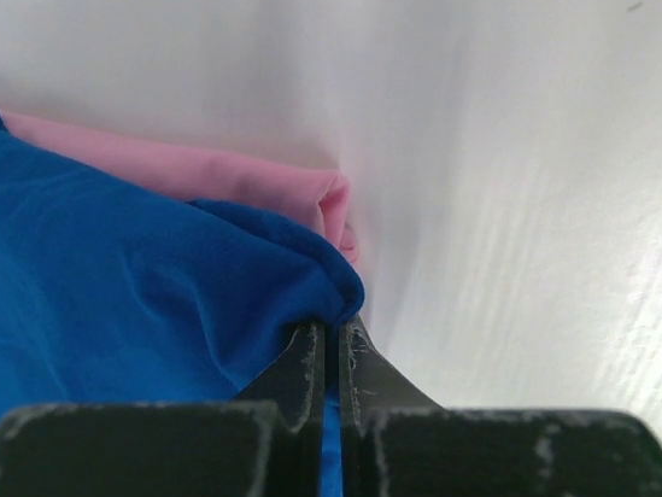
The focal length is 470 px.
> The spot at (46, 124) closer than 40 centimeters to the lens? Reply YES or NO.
YES
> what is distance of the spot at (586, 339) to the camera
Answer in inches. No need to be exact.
Approximately 6 inches
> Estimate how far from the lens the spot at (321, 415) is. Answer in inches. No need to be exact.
Approximately 3 inches
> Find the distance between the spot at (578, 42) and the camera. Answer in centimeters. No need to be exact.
Approximately 13 centimeters
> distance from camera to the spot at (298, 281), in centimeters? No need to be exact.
Approximately 14 centimeters
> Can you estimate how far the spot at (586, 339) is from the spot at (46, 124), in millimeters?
Approximately 220 millimeters
